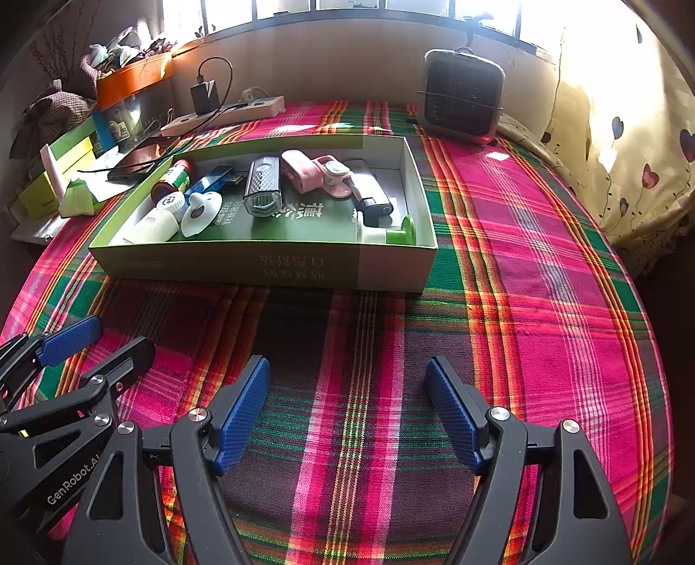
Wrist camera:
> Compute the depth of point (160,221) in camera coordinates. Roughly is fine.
Close to 16 cm.
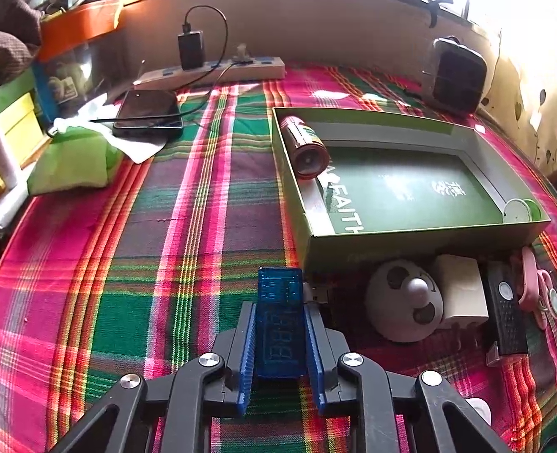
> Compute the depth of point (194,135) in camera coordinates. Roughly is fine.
Close to 24 cm.
